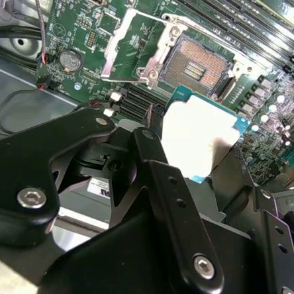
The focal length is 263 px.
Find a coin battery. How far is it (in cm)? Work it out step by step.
Position in the image: (69, 61)
Opposite edges: (61, 64), (81, 55)
Size in pixels = √((81 - 61)² + (64 - 55)²) = 22 px
Physical size ≈ 2.2 cm
Distance from the camera = focal length × physical size / size in pixels = 263 × 2.2 / 22 = 26.3 cm
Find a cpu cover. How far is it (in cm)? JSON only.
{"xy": [115, 40], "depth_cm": 19.9}
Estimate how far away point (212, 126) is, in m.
0.147
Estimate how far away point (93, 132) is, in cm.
9.8
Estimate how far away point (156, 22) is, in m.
0.240
